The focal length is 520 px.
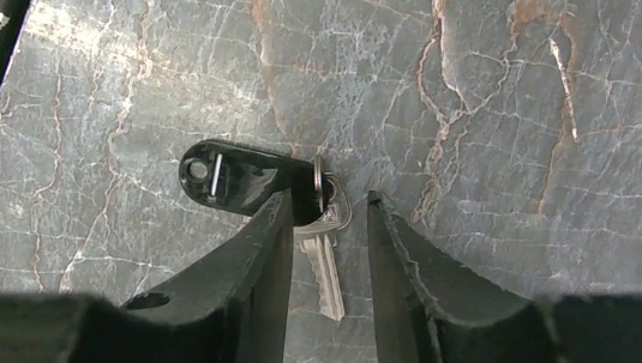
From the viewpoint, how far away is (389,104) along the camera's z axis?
0.16 meters

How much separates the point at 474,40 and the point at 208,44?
81mm

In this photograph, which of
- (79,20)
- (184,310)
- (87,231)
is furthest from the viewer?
(87,231)

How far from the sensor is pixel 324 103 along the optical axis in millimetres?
161

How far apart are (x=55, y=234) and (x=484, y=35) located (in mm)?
152

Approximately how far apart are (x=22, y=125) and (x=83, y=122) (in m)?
0.02

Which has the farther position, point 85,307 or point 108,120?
point 108,120

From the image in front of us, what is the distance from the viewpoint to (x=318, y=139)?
164mm

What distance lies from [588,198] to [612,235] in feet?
0.05

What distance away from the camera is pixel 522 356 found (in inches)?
1.48

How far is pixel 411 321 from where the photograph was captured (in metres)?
0.07

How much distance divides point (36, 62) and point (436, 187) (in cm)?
13.1

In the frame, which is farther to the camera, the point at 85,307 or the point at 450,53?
the point at 450,53

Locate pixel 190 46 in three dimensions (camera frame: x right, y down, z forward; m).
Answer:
(-0.040, -0.041, 0.156)

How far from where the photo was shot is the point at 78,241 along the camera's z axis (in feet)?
0.58

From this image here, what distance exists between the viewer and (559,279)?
178mm

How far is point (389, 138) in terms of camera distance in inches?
6.45

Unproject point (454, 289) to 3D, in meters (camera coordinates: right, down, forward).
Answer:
(0.021, 0.016, 0.081)

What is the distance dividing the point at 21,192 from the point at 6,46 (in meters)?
0.05

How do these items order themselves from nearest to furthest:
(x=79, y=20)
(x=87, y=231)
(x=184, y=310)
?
(x=184, y=310) → (x=79, y=20) → (x=87, y=231)

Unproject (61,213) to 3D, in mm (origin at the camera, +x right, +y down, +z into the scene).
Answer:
(-85, 10, 173)

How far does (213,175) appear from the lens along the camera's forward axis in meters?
0.17

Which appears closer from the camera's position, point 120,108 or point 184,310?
point 184,310
